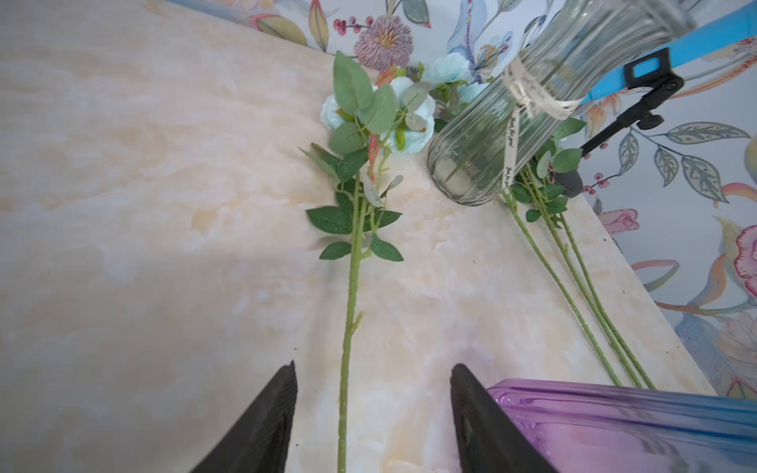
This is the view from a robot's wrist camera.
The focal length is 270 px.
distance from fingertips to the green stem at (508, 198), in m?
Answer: approximately 0.337 metres
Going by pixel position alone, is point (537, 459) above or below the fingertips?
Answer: below
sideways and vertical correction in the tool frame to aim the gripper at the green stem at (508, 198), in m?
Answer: right 0.183 metres, down 0.039 metres
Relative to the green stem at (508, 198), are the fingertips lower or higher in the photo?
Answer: lower
